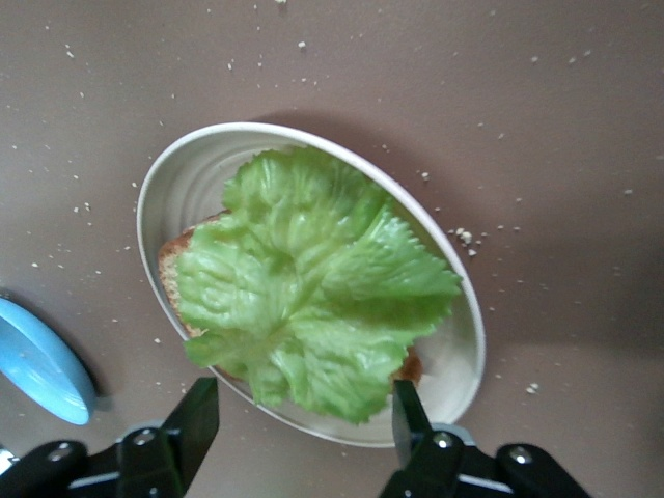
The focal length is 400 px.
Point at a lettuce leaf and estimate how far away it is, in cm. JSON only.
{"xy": [309, 287], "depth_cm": 17.3}
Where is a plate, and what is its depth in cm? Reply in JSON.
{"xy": [183, 186], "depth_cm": 21.0}
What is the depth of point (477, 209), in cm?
16.4
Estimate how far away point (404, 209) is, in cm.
15.4
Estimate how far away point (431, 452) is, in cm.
10.5
